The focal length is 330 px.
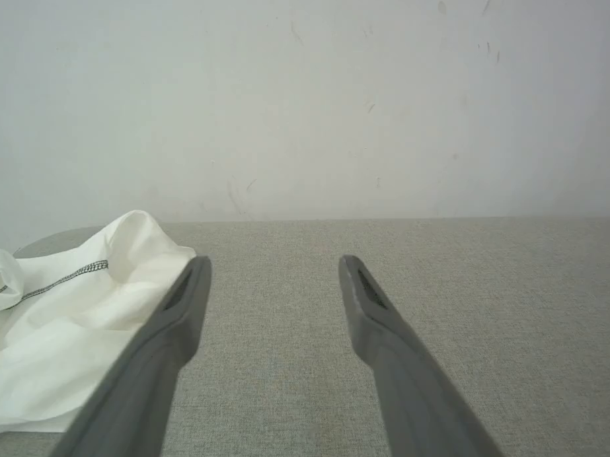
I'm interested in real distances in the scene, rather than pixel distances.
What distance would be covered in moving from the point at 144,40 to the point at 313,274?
1.361 feet

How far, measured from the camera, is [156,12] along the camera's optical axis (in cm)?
43.1

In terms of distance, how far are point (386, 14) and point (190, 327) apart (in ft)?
1.667

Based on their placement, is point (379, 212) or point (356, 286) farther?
point (379, 212)

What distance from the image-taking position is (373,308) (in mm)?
82

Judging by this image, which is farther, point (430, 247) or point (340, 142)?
point (340, 142)

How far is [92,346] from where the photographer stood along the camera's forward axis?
21.7cm

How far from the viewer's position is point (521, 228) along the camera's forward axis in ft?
1.411

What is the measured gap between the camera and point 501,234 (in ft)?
1.365

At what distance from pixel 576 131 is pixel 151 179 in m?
0.735

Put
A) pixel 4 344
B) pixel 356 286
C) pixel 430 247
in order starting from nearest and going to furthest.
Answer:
pixel 356 286 < pixel 4 344 < pixel 430 247

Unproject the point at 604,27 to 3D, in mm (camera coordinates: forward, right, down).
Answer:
(464, 436, -293)

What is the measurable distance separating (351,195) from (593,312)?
37.8 centimetres

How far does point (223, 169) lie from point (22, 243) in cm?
46.7

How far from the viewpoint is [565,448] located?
0.199 meters

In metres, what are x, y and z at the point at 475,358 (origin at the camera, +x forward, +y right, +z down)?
(0.249, 0.125, 0.096)

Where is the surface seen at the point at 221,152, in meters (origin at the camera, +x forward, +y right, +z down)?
(0.550, -0.143, -0.129)

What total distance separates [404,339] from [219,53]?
0.503 metres

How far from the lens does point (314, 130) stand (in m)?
0.535

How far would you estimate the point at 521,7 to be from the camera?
44.8 cm

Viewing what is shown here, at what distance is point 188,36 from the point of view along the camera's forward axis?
450 mm

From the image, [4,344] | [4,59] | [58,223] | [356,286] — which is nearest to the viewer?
[356,286]

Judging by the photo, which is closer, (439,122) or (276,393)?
(276,393)
